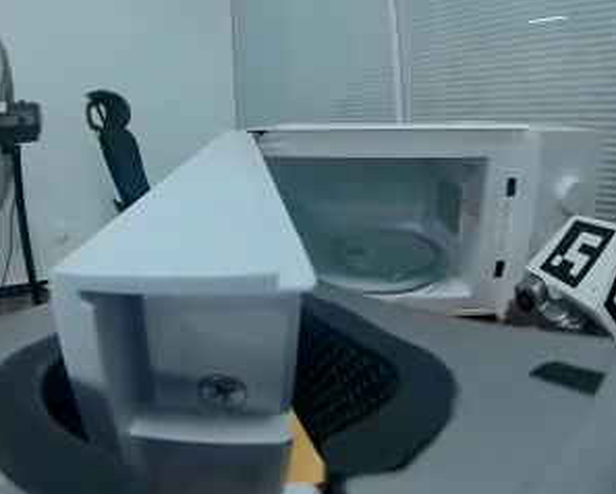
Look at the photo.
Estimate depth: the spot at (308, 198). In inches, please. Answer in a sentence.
The spot at (308, 198) lies at roughly 25.9 in from the camera.
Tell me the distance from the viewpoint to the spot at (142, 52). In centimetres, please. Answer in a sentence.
From the lens, the spot at (142, 52) is about 142.1 cm away.
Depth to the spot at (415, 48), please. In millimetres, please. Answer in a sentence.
The estimated depth of the spot at (415, 48) from the camera is 990 mm.
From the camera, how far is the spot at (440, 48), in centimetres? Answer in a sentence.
Seen from the camera, the spot at (440, 48) lies at a depth of 93.8 cm.
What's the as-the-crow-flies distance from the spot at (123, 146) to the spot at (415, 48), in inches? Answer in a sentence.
The estimated distance from the spot at (415, 48) to the spot at (123, 146) is 44.9 in.
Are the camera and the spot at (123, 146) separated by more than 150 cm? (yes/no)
No
